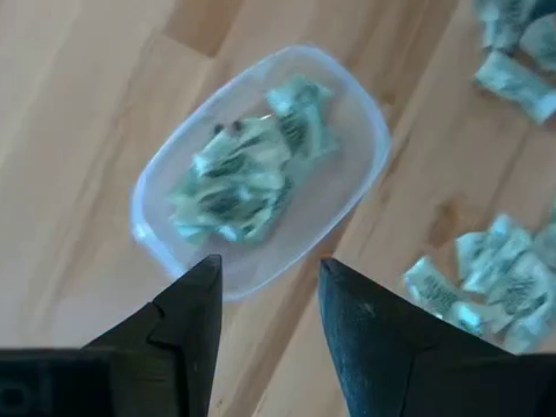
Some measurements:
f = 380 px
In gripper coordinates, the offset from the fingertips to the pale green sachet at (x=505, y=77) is 17.5 cm right, 5.6 cm up and 18.2 cm forward.
